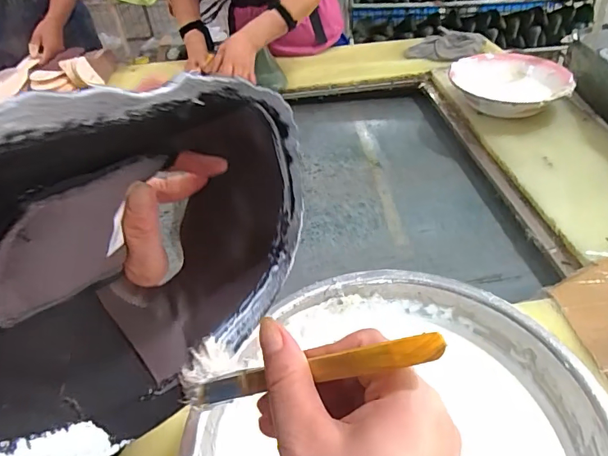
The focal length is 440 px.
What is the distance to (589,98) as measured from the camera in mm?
924

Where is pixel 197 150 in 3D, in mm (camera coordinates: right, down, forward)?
(-64, -47, 274)

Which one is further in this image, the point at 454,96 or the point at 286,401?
the point at 454,96

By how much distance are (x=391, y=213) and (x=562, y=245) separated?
0.929 feet

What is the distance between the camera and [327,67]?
3.995 feet

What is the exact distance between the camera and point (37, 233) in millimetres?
158

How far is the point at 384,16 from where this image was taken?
6.809ft

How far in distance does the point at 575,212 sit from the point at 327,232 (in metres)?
0.41

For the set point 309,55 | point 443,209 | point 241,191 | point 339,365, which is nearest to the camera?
point 339,365

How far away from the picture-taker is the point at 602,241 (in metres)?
0.61

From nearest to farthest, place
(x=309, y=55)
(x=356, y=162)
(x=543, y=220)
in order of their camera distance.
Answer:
(x=543, y=220), (x=356, y=162), (x=309, y=55)

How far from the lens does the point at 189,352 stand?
0.876 ft

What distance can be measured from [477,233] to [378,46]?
2.505 feet

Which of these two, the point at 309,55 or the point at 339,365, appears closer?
the point at 339,365

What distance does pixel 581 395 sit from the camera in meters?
0.36

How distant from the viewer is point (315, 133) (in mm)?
1061

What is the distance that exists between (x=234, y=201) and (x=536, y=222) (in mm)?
578

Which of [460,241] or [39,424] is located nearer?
[39,424]

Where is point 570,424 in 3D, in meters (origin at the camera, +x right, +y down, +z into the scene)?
(0.230, 0.170, 0.364)

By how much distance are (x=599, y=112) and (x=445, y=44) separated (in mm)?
459

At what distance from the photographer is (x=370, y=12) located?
2064 millimetres

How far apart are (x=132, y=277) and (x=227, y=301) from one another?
0.06m

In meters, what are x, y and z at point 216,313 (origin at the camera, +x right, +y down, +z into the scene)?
(-0.054, 0.053, 0.281)
